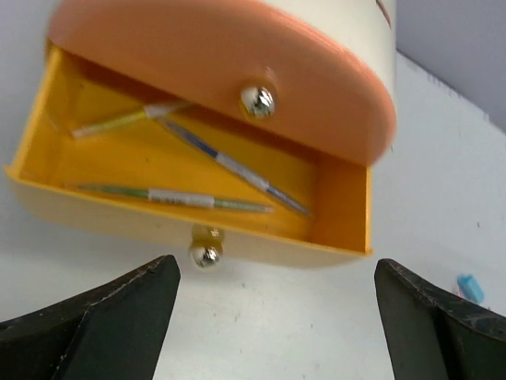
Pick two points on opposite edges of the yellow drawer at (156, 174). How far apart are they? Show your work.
Real span: about 21.2 cm
Edges: (28, 124), (365, 255)
Span in the image = sqrt((365 - 28)^2 + (255 - 124)^2) = 362 px
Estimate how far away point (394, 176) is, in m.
0.531
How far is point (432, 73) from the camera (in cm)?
64.8
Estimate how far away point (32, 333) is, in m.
0.073
